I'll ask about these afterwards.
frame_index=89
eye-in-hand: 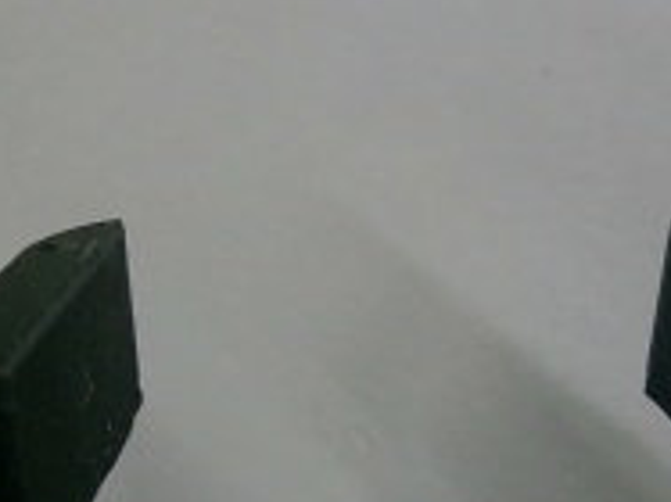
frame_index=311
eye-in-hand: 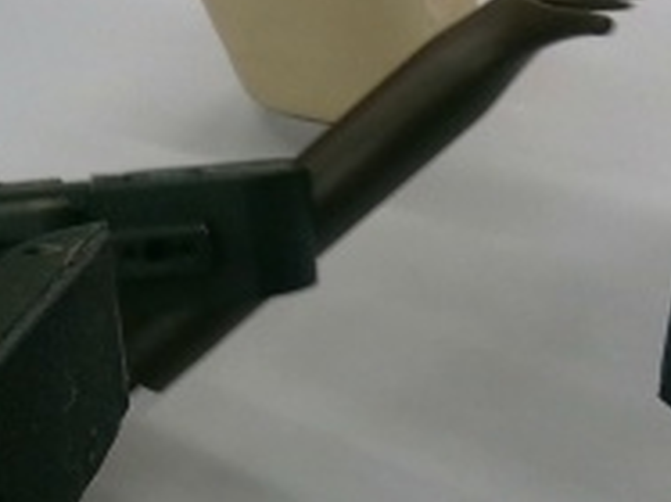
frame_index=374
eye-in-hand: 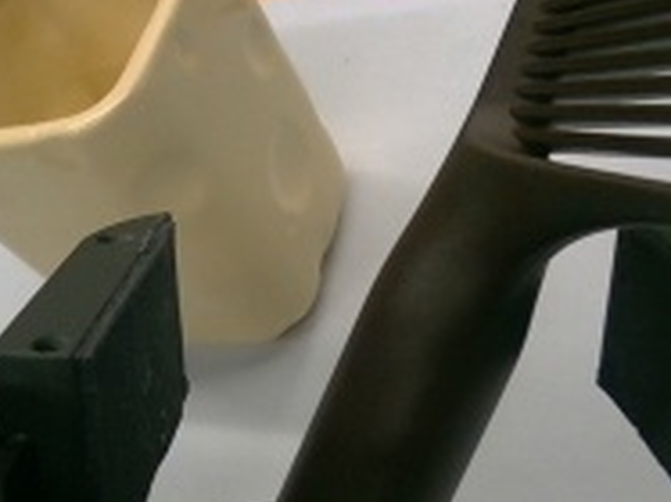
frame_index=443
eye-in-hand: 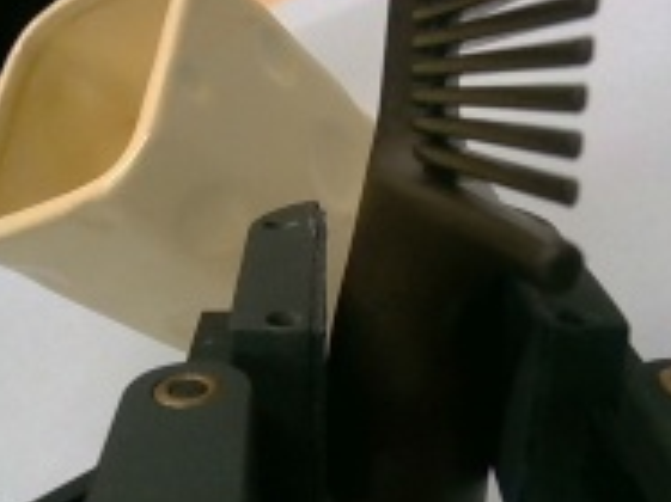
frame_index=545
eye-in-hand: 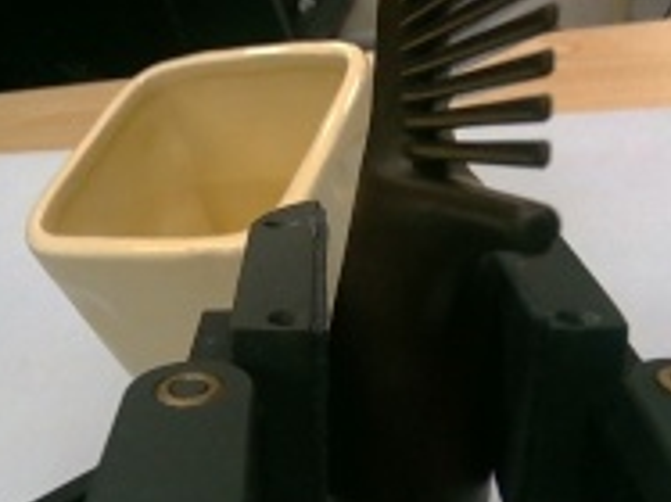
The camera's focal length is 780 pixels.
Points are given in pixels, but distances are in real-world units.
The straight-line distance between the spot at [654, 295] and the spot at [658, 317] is 9 millimetres.
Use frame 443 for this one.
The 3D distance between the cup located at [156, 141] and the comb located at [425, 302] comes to 108 millimetres.
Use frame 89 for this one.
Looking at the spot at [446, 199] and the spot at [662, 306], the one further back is the spot at [446, 199].
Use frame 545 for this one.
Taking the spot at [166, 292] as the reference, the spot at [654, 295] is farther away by 79 millimetres.
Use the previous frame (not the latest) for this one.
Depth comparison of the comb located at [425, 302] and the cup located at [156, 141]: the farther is the cup.
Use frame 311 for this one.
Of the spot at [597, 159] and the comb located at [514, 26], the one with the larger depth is the spot at [597, 159].
